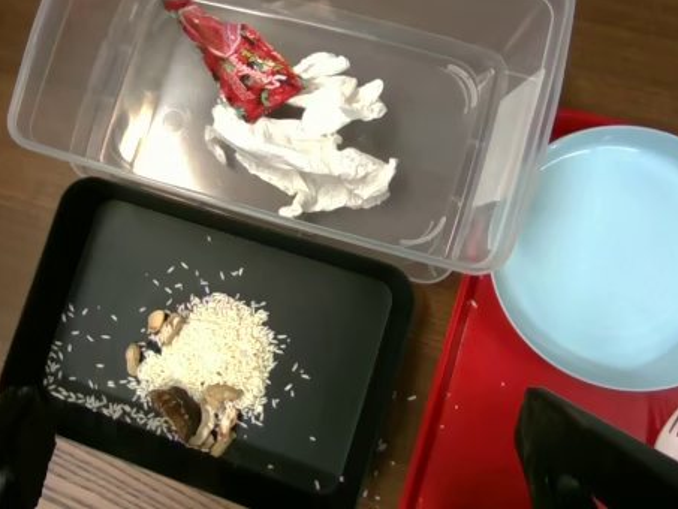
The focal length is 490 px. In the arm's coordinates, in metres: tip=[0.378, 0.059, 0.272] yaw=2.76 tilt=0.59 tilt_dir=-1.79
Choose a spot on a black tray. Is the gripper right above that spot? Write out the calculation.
Black tray: at (336, 297)
Spot straight below the gripper: (322, 332)
Offset right in the picture ≈ 0.009 m
Offset up in the picture ≈ 0.027 m
Picture right, in the arm's axes = (cos(yaw), sin(yaw)) = (cos(2.76), sin(2.76)) = (-0.928, 0.372)
Picture up, in the arm's axes = (-sin(yaw), cos(yaw)) = (-0.372, -0.928)
Move = offset right × picture right + offset up × picture up = 0.009 × (-0.928, 0.372) + 0.027 × (-0.372, -0.928) = (-0.018, -0.022) m
Goal = tip + move = (0.378, 0.059) + (-0.018, -0.022) = (0.360, 0.037) m
Distance to move = √((-0.018)² + (-0.022)²) = 0.028 m
Lined up (within 0.02 m)? 0.028 ≥ 0.02, so no
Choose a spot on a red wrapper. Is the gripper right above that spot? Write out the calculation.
Red wrapper: at (259, 83)
Spot straight below the gripper: (322, 332)
Offset right in the picture ≈ -0.046 m
Offset up in the picture ≈ 0.184 m
Picture right, in the arm's axes = (cos(yaw), sin(yaw)) = (cos(2.76), sin(2.76)) = (-0.928, 0.372)
Picture up, in the arm's axes = (-sin(yaw), cos(yaw)) = (-0.372, -0.928)
Move = offset right × picture right + offset up × picture up = -0.046 × (-0.928, 0.372) + 0.184 × (-0.372, -0.928) = (-0.026, -0.188) m
Goal = tip + move = (0.378, 0.059) + (-0.026, -0.188) = (0.352, -0.129) m
Distance to move = √((-0.026)² + (-0.188)²) = 0.190 m
Lined up (within 0.02 m)? 0.190 ≥ 0.02, so no
